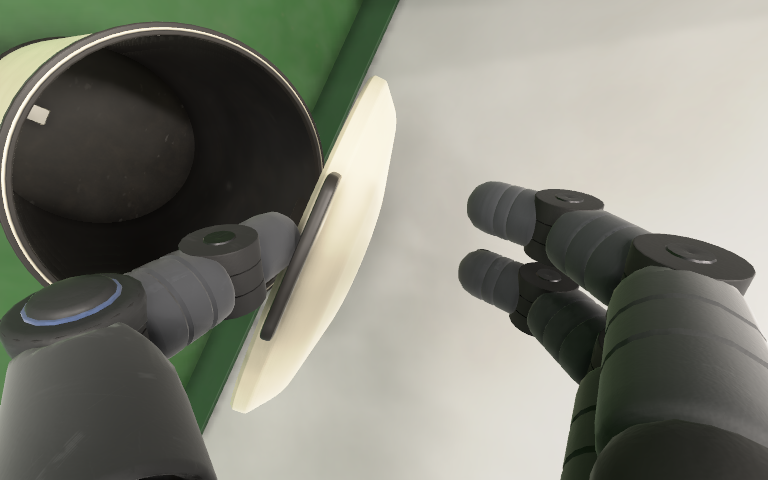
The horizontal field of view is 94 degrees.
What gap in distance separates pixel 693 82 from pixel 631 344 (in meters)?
0.49

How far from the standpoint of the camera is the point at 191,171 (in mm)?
586

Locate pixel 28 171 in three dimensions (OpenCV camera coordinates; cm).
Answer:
(-44.1, -8.5, 44.9)

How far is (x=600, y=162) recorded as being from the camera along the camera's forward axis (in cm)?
43.1

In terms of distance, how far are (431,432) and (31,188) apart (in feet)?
1.93

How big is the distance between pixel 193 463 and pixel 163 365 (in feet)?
0.08

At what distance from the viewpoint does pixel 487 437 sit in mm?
416

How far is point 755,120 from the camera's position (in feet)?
1.19

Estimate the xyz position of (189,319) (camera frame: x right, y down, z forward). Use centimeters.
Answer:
(-5.3, 2.2, 9.9)

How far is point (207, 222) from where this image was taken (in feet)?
1.64

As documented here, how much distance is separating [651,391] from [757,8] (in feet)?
1.85

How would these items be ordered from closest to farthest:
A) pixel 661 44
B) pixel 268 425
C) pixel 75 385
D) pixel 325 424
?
pixel 75 385 → pixel 661 44 → pixel 325 424 → pixel 268 425

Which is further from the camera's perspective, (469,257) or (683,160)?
(683,160)

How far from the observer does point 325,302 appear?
0.18 m

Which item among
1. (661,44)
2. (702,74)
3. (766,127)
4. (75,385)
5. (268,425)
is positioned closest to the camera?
(75,385)

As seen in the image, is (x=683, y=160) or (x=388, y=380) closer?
(x=683, y=160)

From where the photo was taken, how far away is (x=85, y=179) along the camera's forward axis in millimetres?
493

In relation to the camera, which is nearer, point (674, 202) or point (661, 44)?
point (674, 202)

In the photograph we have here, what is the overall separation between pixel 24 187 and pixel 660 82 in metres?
0.78

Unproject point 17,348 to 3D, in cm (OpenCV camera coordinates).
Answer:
(-7.4, 2.2, 7.3)

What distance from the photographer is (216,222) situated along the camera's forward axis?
1.611ft

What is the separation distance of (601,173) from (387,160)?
33.8 cm

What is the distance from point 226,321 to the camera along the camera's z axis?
2.365 ft
